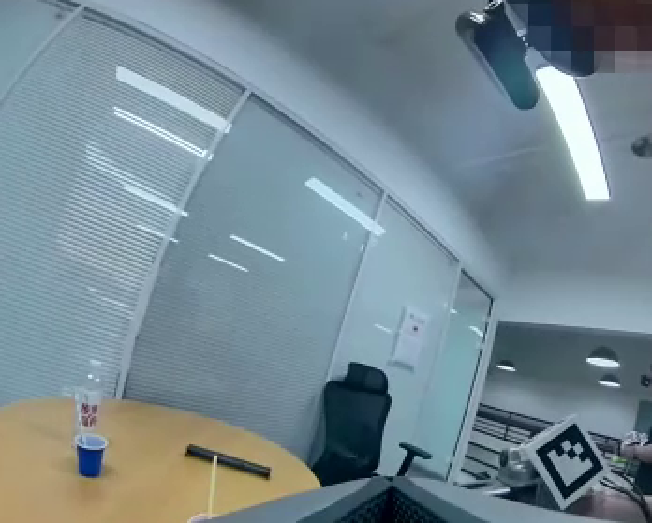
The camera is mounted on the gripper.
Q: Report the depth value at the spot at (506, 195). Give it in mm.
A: About 2680 millimeters.
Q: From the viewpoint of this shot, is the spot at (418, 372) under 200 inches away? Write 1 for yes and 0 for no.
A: 1
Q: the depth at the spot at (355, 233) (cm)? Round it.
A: About 193 centimeters.
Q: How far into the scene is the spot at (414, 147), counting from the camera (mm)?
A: About 2360 millimeters.
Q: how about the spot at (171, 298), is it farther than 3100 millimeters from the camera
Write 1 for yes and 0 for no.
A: 0
